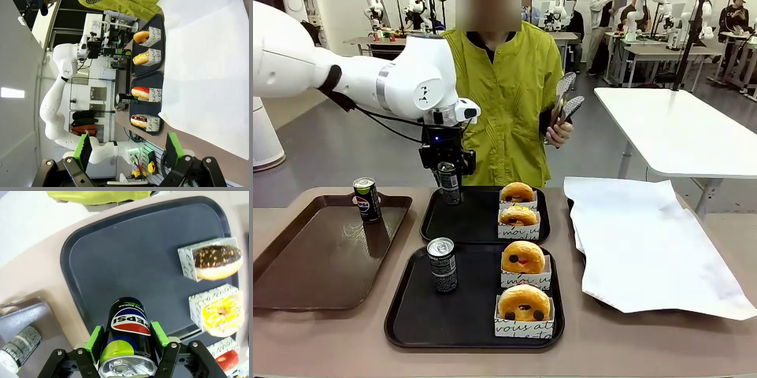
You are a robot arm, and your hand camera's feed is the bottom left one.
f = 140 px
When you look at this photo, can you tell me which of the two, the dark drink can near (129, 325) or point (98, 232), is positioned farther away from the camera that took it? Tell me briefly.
Point (98, 232) lies farther out.

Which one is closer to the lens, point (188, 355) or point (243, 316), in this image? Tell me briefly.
Point (188, 355).

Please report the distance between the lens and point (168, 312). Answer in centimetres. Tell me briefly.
27.1 cm, roughly.

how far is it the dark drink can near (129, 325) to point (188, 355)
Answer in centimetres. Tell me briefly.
It comes to 5.9 cm.

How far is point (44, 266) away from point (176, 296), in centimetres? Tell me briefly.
roughly 26.4 cm

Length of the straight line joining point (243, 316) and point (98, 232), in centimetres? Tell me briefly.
It's about 29.8 cm.

